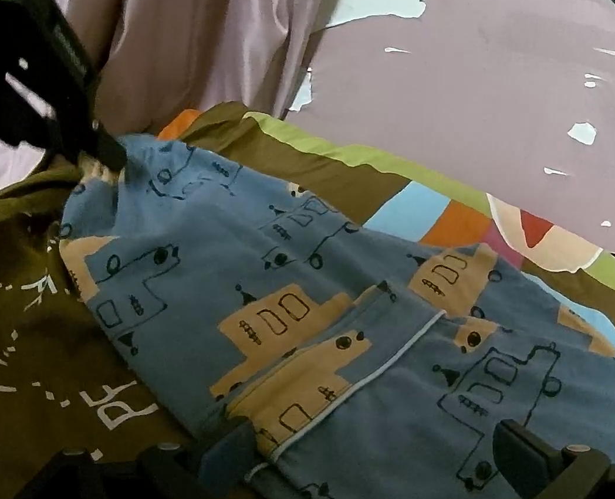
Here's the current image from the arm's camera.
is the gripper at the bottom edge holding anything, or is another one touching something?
the dark jaws at the bottom don't clearly hold anything, but a dark gripper at the upper left seems to be pinching the end of the blue printed fabric.
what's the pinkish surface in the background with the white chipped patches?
a wall with peeling paint
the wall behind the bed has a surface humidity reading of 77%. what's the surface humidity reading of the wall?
the wall's surface humidity reading is 77%.
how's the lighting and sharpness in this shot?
it's a bit dim, especially in the lower left, but the prints on the fabric are still fairly clear.
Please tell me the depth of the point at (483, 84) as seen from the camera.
roughly 0.412 meters
